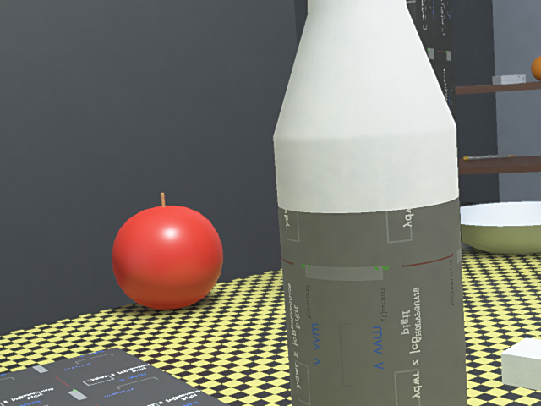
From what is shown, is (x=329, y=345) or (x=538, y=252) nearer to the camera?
(x=329, y=345)

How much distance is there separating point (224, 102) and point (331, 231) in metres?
0.849

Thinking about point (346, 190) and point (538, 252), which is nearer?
point (346, 190)

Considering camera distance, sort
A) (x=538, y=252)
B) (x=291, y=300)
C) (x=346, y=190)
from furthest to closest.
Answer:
(x=538, y=252) → (x=291, y=300) → (x=346, y=190)

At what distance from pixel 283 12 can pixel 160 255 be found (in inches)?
24.89

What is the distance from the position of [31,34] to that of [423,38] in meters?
0.527

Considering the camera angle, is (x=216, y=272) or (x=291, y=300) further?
(x=216, y=272)

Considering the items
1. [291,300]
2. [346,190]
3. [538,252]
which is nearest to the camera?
[346,190]

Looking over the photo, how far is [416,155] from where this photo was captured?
262 millimetres

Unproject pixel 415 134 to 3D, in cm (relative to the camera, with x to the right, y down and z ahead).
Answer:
(4.4, -2.0, 26.1)

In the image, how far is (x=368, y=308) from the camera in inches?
10.44

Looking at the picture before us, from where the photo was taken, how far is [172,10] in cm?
104.4

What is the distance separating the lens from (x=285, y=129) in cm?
27.5

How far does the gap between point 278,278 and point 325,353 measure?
1.445 ft

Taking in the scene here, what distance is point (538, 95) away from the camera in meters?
4.623

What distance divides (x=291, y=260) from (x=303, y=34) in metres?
0.073

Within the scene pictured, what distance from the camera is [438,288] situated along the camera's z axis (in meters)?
0.270

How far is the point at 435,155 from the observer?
26.6 cm

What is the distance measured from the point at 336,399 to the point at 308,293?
34mm

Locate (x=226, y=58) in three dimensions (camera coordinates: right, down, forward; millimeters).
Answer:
(-56, -183, 1098)

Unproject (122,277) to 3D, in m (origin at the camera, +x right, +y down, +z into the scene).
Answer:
(-0.104, 0.052, 0.612)

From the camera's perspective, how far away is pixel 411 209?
263mm

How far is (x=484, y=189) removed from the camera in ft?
16.240
